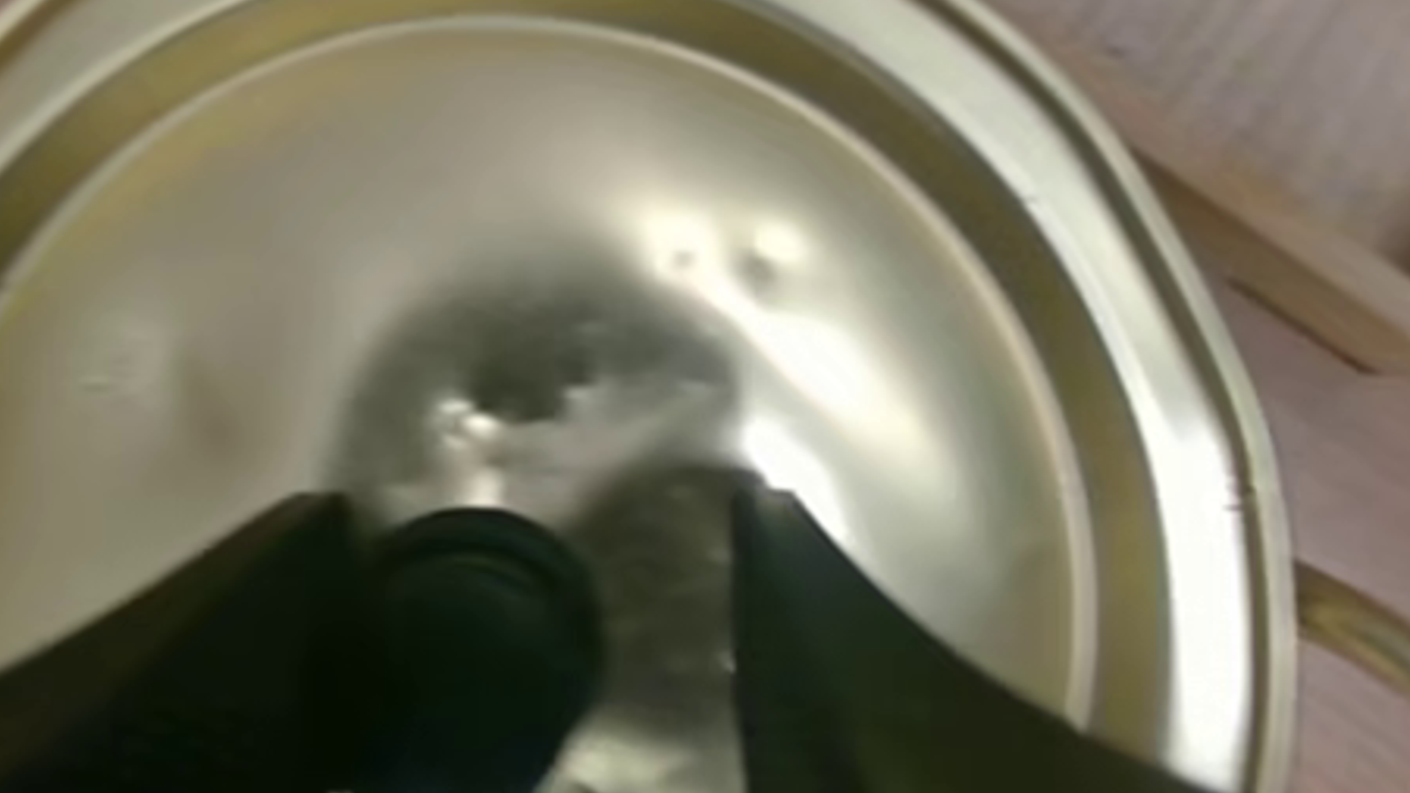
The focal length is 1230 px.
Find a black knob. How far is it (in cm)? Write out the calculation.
Location: (474, 653)
Endpoints: (354, 610), (570, 738)
Apparent size = √((570 - 354)² + (738 - 610)²) = 251 px
Actual size ≈ 2.4 cm
Depth = focal length · actual size / apparent size = 1230 · 2.4 / 251 = 11.8 cm
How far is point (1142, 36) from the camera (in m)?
0.206
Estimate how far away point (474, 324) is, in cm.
14.1
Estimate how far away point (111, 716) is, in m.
0.079
